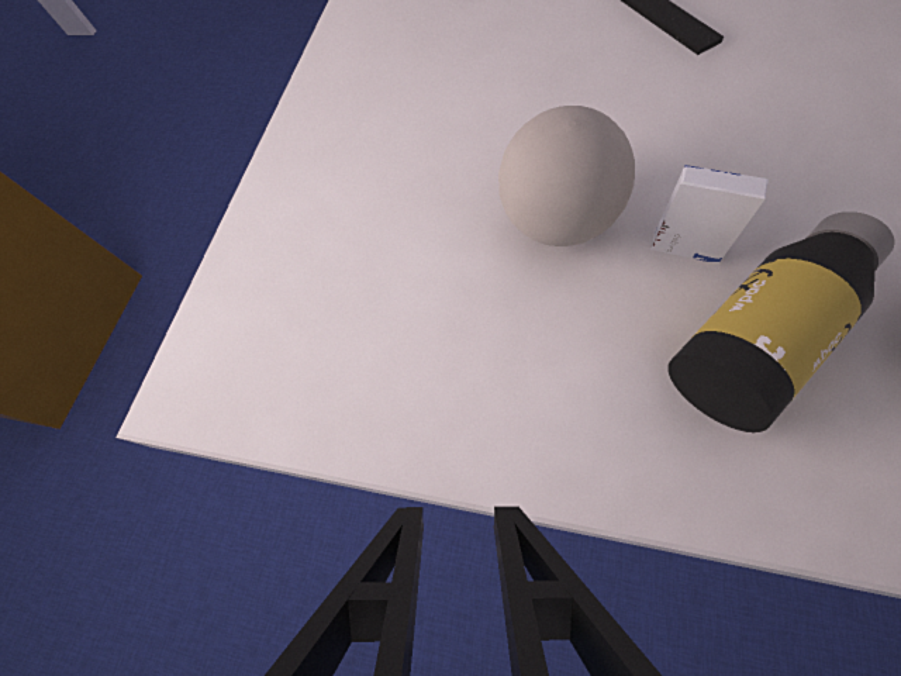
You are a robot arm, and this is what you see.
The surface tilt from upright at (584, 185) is 40°.
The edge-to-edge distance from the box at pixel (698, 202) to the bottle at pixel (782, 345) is 15 mm.
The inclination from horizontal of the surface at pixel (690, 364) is 90°.
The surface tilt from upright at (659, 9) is 89°.
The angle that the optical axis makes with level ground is 64°.
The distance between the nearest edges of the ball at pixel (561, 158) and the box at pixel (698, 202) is 18 mm.
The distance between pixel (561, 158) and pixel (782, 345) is 115 mm.
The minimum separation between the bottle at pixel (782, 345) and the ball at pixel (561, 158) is 62 mm.
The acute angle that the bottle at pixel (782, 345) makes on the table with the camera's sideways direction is 43°.
